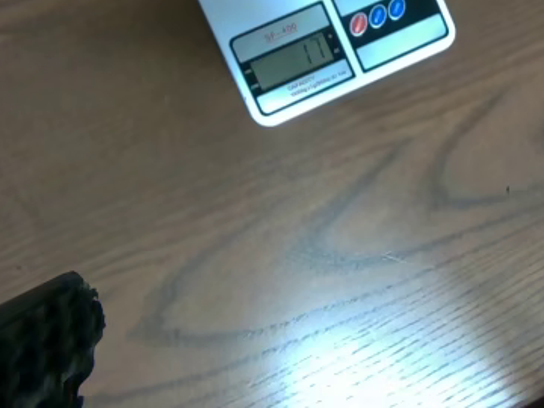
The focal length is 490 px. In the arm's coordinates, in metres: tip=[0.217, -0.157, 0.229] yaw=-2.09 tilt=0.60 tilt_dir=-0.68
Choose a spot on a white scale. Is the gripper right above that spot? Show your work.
White scale: pixel (328, 15)
Spot straight below the gripper: (296, 235)
Offset right in the image ≈ 0.017 m
Offset up in the image ≈ 0.145 m
Image right, in the arm's axes = (cos(yaw), sin(yaw)) = (cos(-2.09), sin(-2.09)) = (-0.496, -0.868)
Image up, in the arm's axes = (-sin(yaw), cos(yaw)) = (0.868, -0.496)
Move = offset right × image right + offset up × image up = 0.017 × (-0.496, -0.868) + 0.145 × (0.868, -0.496) = (0.117, -0.087) m
Goal = tip + move = (0.217, -0.157) + (0.117, -0.087) = (0.334, -0.244) m
Distance to move = √(0.117² + (-0.087)²) = 0.146 m
Lined up (within 0.02 m)? 0.146 ≥ 0.02, so no
